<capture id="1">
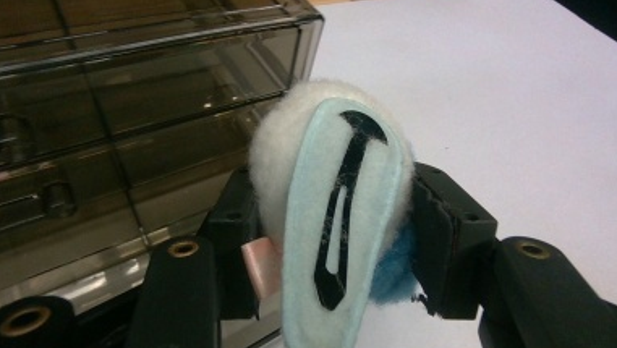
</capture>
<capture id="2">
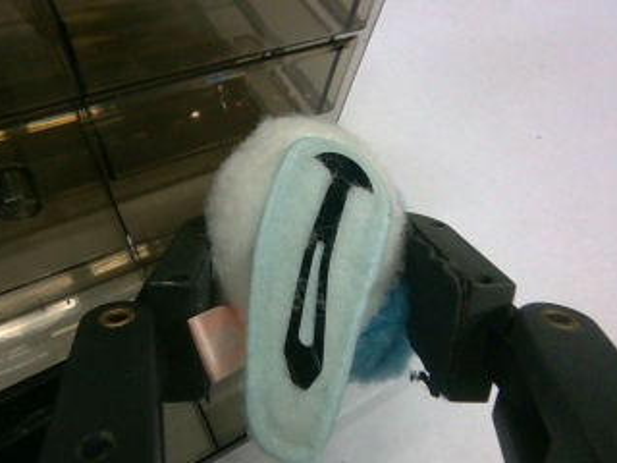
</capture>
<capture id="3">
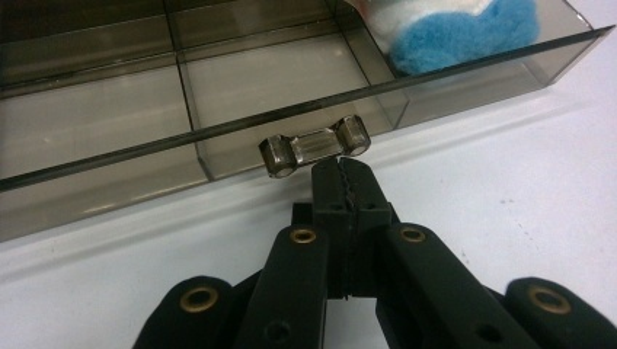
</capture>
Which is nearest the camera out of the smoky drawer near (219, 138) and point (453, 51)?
smoky drawer near (219, 138)
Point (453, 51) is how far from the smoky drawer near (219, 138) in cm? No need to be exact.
9
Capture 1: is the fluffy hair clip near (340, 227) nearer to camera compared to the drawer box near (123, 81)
yes
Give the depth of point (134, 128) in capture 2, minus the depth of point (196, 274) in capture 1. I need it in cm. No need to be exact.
4
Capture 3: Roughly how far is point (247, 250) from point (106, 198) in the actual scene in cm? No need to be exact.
5
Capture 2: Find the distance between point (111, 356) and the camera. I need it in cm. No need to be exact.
6
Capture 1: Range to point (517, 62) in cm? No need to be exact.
35
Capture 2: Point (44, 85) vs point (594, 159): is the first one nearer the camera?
yes
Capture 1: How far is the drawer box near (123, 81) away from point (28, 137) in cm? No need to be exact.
3
